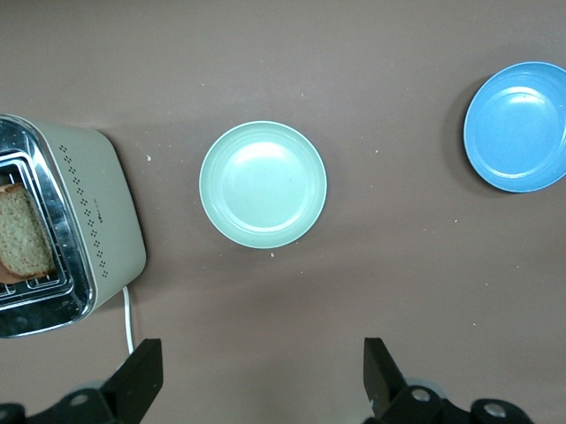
The planar move that aligns the end effector with the toaster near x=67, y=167 is twenty-four centimetres to the left and ten centimetres up.
Along the gripper's pointing direction, the toaster lies ahead of the fingertips by twenty-four centimetres.
The arm's lateral step to align the jaws with the bread slice is twenty-seven centimetres to the left.
The bread slice appears at a camera distance of thirty-seven centimetres.
